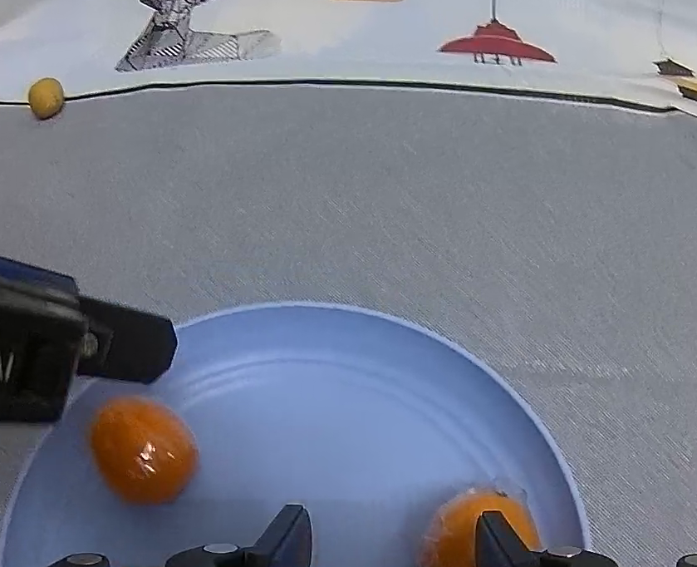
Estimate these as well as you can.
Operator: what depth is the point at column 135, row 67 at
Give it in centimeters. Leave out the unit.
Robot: 42.1
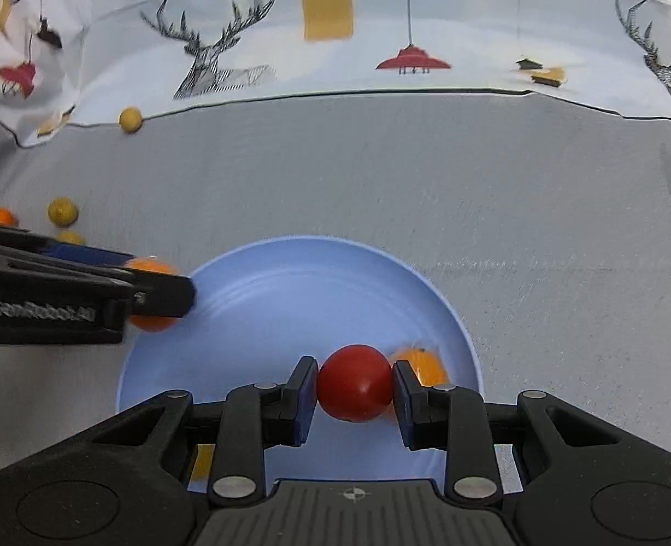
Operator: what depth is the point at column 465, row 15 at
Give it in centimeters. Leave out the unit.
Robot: 40.3
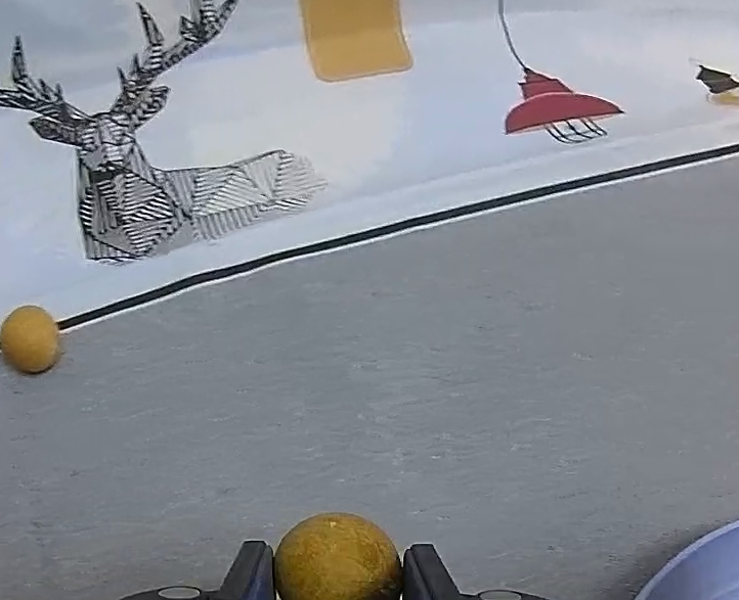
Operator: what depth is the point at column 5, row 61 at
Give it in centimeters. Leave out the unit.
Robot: 37.5
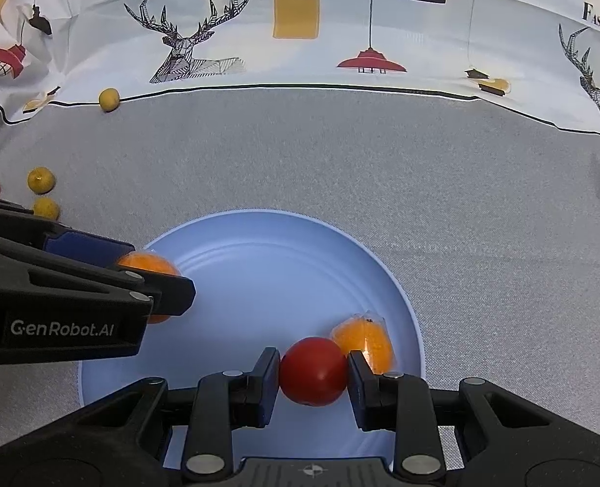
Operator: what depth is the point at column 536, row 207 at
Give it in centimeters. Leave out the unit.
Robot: 27.1
